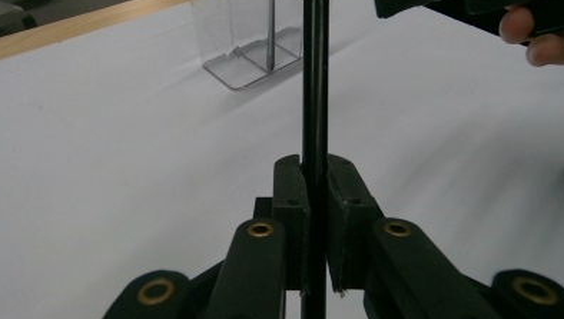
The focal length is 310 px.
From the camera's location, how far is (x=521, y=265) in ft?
0.626

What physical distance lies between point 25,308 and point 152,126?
145 millimetres

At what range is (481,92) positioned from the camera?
0.992ft

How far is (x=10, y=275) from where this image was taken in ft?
0.579

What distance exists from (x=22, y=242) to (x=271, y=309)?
0.708 ft

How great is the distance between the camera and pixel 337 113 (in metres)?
0.275

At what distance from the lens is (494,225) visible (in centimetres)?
20.8

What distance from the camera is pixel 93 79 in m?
0.295

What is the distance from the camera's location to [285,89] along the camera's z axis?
0.967ft

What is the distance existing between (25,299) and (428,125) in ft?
1.005

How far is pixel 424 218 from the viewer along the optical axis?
0.210 m

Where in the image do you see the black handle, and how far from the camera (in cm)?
(314, 135), 8.1 cm

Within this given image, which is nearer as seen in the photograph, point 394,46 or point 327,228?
point 327,228

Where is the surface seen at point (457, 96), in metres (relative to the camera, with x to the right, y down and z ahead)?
(0.167, -0.060, 0.297)

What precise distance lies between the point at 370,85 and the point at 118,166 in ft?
0.766

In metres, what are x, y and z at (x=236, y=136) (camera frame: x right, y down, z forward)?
(-0.037, -0.019, 0.253)

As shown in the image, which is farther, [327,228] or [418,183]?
[418,183]

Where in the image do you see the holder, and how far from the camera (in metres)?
(252, 40), 0.266 metres
